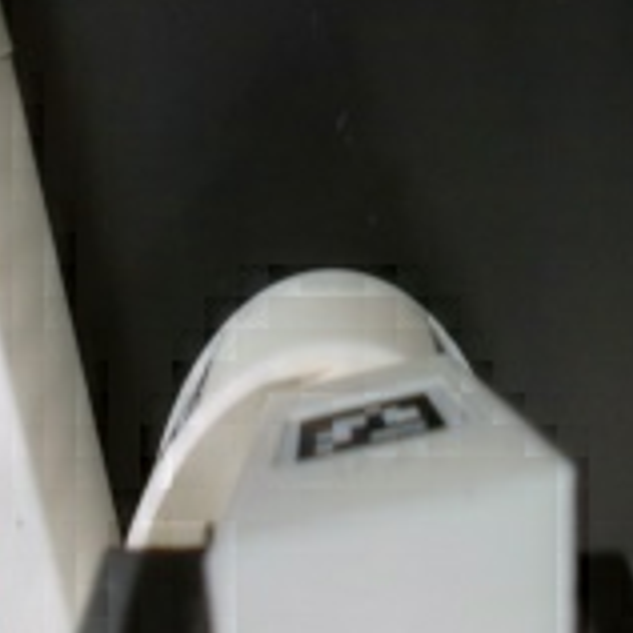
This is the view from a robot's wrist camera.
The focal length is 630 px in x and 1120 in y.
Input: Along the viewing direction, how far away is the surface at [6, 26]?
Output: 15.1 cm
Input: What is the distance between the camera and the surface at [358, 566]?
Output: 5.7 cm
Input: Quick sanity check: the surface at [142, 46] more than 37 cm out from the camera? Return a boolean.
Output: false
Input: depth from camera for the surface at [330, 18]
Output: 15.0 cm
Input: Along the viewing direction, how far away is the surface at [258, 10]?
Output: 15.0 cm
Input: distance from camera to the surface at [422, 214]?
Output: 15.8 cm
